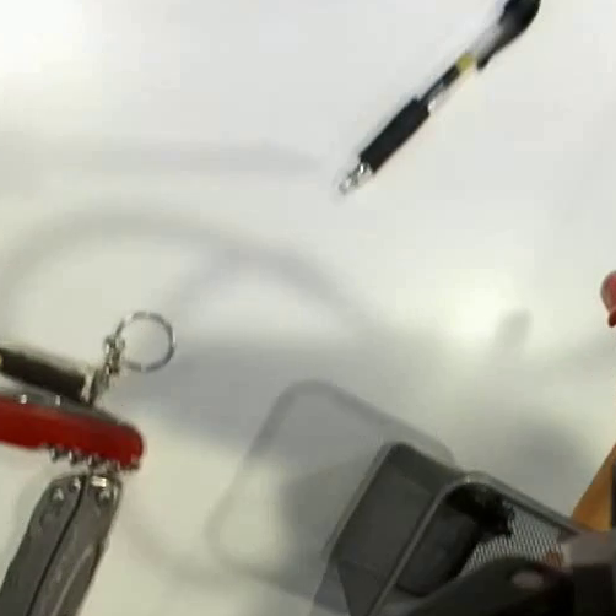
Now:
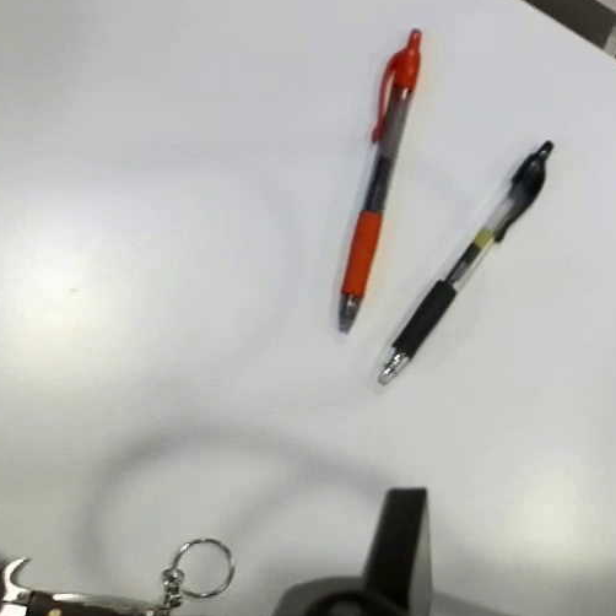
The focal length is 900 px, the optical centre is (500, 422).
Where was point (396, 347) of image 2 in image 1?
[362, 158]
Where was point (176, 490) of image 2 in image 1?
[125, 260]
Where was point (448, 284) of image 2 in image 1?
[423, 103]
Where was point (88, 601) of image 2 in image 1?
[30, 353]
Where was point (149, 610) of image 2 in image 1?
[89, 372]
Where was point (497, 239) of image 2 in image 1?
[479, 66]
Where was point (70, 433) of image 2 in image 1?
[24, 185]
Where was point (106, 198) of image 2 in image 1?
out of view
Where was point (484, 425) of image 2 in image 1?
[434, 251]
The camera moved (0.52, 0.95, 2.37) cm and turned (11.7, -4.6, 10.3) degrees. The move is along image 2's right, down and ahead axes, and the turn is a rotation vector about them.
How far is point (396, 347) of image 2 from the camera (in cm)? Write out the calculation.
Match in image 1: (362, 158)
Lens distortion: small
Corrected for the turn = (362, 158) rotated by (-11.7, 4.6, -10.3) degrees = (412, 371)
Shift in y = 371 - 347 = 24 px
Pixels from centre = 371 - 422 = -51 px
Depth = (focal length · move down - pixels from centre · move ahead) / shift = (900 · 0.95 - (-51) · 2.37) / 24 = (855 - (-120.87)) / 24 = 975.87 / 24 = 40.7 cm
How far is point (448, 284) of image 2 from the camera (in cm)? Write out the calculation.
Match in image 1: (423, 103)
Lens distortion: small
Corrected for the turn = (423, 103) rotated by (-11.7, 4.6, -10.3) degrees = (460, 310)
Shift in y = 310 - 284 = 26 px
Pixels from centre = 310 - 422 = -112 px
Depth = (focal length · move down - pixels from centre · move ahead) / shift = (900 · 0.95 - (-112) · 2.37) / 26 = (855 - (-265.44)) / 26 = 1120.44 / 26 = 43.1 cm
